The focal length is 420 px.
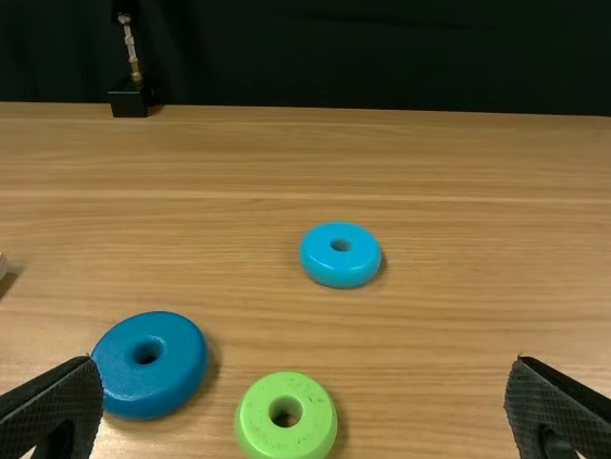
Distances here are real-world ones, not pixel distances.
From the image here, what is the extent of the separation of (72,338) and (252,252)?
0.14 metres

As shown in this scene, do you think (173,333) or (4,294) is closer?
(173,333)

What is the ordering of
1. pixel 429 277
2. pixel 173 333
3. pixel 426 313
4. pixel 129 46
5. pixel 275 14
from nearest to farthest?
pixel 173 333 → pixel 426 313 → pixel 429 277 → pixel 129 46 → pixel 275 14

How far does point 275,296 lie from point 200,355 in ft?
0.26

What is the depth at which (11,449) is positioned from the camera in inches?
2.68

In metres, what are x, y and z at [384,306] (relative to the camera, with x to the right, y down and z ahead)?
(0.057, 0.055, 0.305)

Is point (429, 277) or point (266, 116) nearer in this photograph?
point (429, 277)

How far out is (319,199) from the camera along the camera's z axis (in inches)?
16.26

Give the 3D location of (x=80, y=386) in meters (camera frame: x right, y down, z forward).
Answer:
(-0.047, 0.033, 0.087)

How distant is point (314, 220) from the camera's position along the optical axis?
38.6 centimetres

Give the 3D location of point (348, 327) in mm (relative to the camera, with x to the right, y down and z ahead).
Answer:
(29, 67, 288)

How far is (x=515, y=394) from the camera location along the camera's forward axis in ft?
0.30

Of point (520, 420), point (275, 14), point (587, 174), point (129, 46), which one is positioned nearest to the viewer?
point (520, 420)

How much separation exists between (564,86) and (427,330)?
575mm

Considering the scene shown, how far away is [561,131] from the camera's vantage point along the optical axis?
56.2 cm

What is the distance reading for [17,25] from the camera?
0.64 metres

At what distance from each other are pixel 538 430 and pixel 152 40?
2.349 feet

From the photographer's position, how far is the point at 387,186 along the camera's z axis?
43.5 centimetres

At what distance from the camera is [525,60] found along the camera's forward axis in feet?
2.10

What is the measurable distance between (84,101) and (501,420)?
29.28 inches

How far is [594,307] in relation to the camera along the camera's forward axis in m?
0.31

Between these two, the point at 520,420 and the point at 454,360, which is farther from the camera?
the point at 454,360

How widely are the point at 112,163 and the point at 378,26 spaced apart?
0.43 metres
